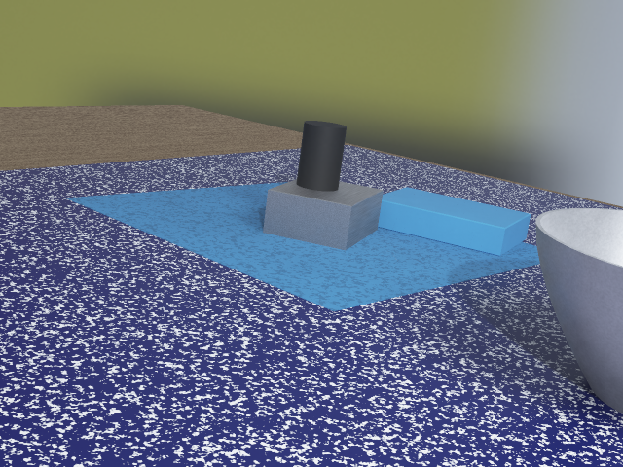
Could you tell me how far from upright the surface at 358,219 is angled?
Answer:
0 degrees
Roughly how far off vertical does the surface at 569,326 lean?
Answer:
30 degrees
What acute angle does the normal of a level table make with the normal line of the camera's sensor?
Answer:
76 degrees
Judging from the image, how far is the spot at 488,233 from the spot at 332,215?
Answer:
11.6cm
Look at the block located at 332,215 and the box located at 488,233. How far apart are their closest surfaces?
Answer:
0.7cm
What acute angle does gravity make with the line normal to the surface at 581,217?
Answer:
78 degrees
